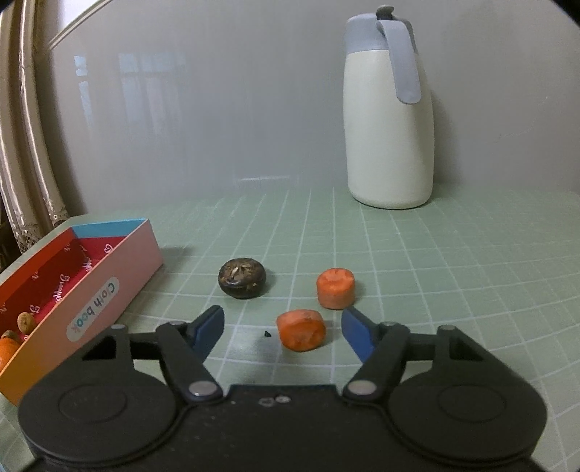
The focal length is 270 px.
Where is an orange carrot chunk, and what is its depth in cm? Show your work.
Position in the image: (301, 328)
Opposite edges: (279, 335), (325, 324)
Span in the image = √((325 - 279)² + (335 - 324)²) = 47 px
Actual span ≈ 3.0 cm
Distance = focal length · actual span / span in the image = 270 · 3.0 / 47 = 17.2 cm
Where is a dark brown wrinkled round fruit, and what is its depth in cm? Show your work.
Position in the image: (240, 277)
Opposite edges: (218, 278), (265, 278)
Span in the image = 265 - 218 = 47 px
Actual span ≈ 4.1 cm
Distance = focal length · actual span / span in the image = 270 · 4.1 / 47 = 23.6 cm
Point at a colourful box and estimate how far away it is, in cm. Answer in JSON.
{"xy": [83, 279], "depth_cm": 17.8}
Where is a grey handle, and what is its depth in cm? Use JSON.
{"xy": [407, 85], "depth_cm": 21.8}
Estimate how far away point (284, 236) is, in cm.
32.1
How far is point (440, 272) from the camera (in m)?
0.22
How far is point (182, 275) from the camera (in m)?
0.28
